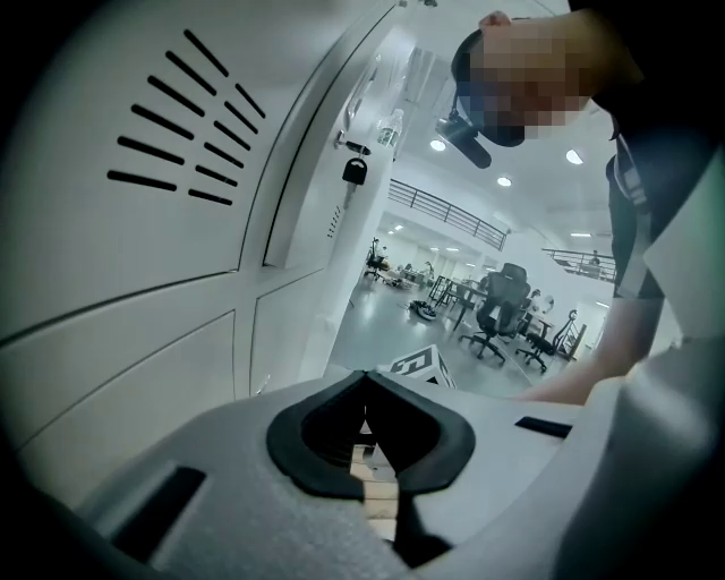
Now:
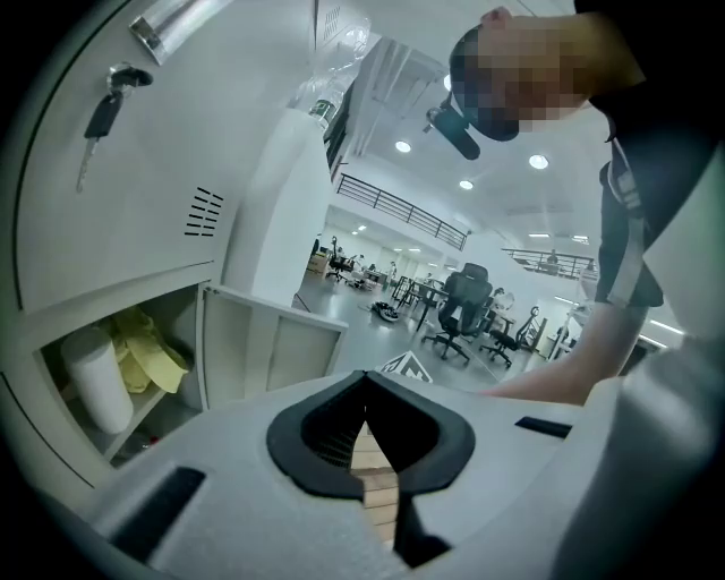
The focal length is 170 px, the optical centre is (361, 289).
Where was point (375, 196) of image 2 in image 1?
[412, 196]
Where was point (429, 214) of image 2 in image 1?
[468, 213]
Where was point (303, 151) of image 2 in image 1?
[384, 176]
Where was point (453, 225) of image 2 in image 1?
[492, 224]
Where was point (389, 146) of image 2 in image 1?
[424, 146]
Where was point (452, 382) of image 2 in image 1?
[485, 382]
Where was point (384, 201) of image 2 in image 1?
[421, 200]
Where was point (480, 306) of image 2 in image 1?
[518, 307]
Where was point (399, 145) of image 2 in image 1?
[434, 144]
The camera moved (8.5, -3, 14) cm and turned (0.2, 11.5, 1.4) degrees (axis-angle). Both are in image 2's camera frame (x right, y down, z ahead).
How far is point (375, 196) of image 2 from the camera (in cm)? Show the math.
Same point in image 1: (412, 196)
Lens distortion: too large to triangulate
Depth ≈ 501.0 cm
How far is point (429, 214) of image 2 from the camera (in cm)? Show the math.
Same point in image 1: (468, 213)
Lens distortion: too large to triangulate
Depth ≈ 533.6 cm
